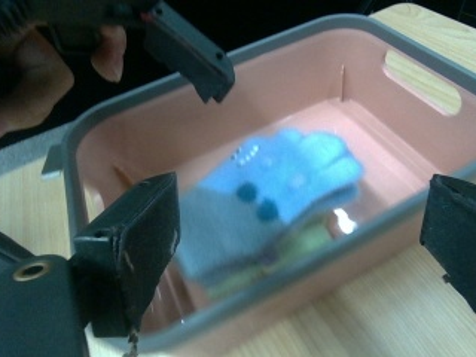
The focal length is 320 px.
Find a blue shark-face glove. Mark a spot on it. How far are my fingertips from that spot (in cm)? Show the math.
Where the fingertips would meet: at (294, 197), depth ≈ 11.2 cm
Blue shark-face glove: at (287, 177), depth ≈ 20.1 cm
Ahead = object depth - fingertip depth = 20.1 - 11.2 = 8.9 cm
Right of the fingertips ≈ 0.3 cm
Down from the fingertips ≈ -0.7 cm
Straight-line distance = √(ahead² + right² + down²) = √(8.9² + 0.3² + (-0.7)²) = 8.9 cm
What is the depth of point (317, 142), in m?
0.214
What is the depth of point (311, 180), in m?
0.196
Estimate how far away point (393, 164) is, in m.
0.285
